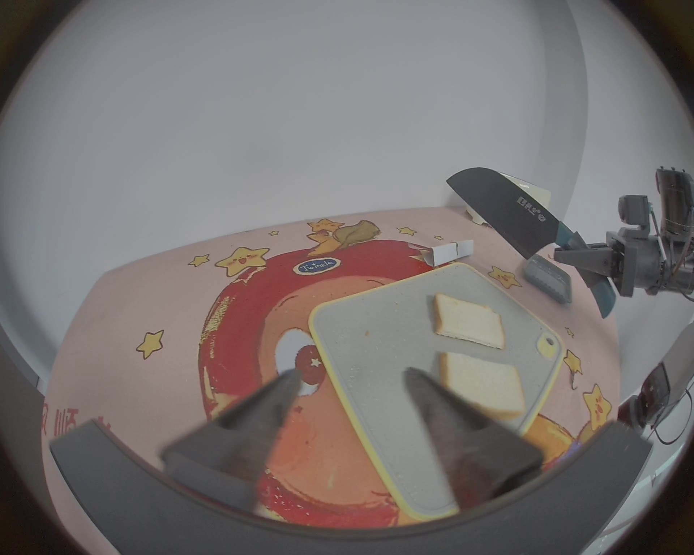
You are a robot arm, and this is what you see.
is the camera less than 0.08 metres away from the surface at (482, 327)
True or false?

False.

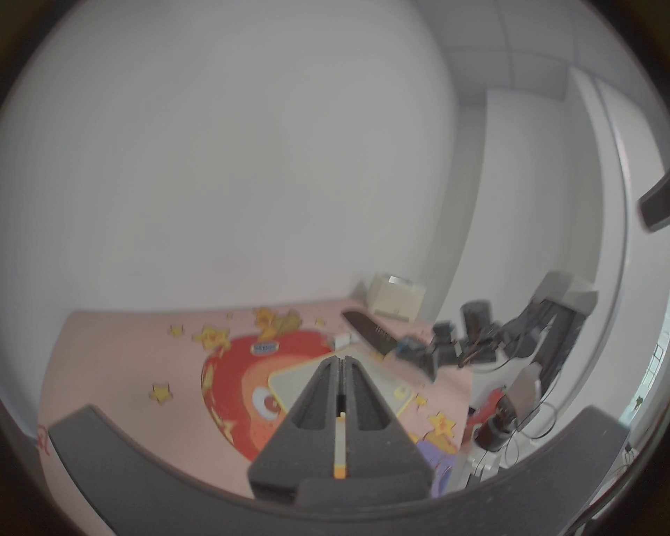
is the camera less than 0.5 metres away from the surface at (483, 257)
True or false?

False.

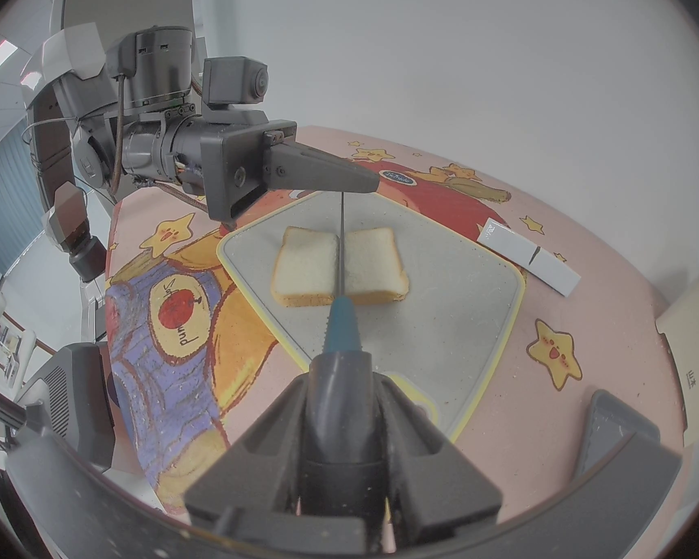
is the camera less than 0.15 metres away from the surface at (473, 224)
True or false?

False.

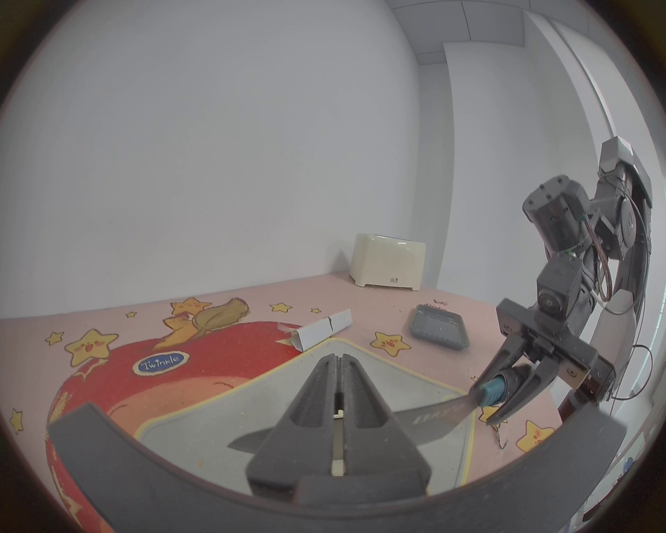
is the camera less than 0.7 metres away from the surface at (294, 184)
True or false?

True.

